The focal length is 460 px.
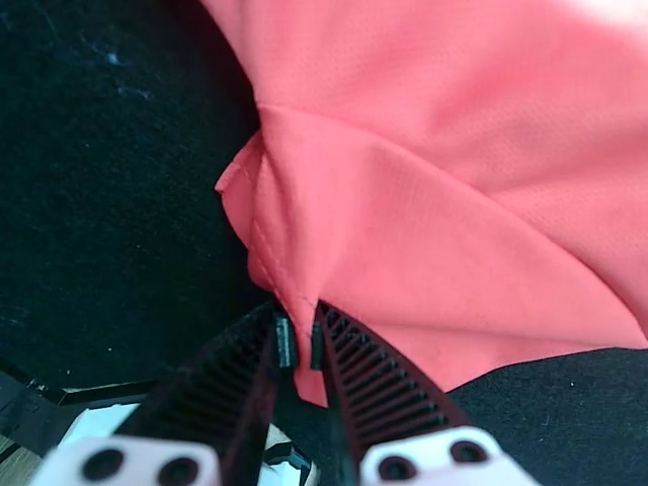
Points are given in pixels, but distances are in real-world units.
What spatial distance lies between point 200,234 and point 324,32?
8.3 cm

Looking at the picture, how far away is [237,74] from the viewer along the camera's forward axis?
0.458 ft

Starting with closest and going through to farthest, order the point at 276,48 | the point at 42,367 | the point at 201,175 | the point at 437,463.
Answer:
the point at 437,463 → the point at 276,48 → the point at 201,175 → the point at 42,367

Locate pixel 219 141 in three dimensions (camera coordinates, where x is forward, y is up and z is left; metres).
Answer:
(0.150, 0.031, 0.033)

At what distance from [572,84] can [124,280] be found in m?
0.164

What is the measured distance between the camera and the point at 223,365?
0.102 meters

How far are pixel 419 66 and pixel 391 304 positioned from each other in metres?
0.073

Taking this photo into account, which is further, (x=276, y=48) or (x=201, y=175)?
(x=201, y=175)

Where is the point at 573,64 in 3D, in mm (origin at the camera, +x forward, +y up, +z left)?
(126, 47, -69)

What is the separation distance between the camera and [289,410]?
0.213m

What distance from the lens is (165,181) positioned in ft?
0.520

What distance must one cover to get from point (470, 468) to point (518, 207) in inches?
3.63

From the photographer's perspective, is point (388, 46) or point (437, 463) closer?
point (437, 463)

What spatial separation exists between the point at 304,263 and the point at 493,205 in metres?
0.061

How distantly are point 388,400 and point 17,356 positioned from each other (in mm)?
175

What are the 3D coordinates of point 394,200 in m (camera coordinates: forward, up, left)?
(0.140, 0.011, -0.023)

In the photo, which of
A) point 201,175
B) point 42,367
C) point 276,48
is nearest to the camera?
point 276,48

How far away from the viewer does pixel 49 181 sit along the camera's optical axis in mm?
157

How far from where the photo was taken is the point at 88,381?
0.202m

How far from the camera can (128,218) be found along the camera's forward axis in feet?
0.542

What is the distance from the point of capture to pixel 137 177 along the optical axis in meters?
0.158

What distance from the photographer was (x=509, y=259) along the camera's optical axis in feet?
0.488
